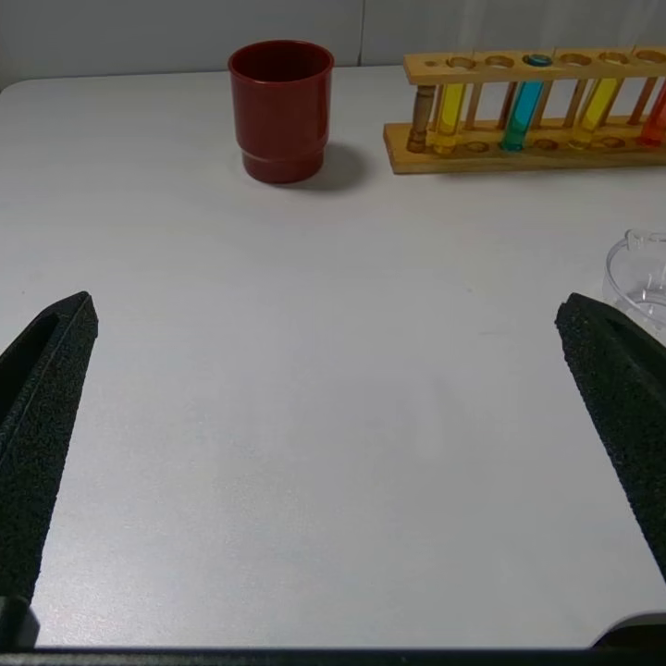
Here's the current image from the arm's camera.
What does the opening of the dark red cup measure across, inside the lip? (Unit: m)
0.073
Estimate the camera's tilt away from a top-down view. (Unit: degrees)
42
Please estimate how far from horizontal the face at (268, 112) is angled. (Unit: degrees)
88
